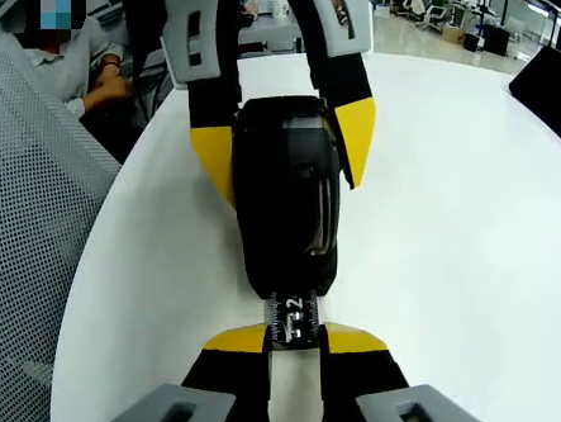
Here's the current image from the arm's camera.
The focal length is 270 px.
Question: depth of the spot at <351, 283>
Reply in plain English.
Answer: It's roughly 14.6cm from the lens.

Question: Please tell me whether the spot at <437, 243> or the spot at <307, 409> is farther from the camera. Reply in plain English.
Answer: The spot at <437, 243> sits farther back.

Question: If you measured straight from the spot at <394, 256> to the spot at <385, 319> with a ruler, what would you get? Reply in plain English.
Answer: ~4.1cm

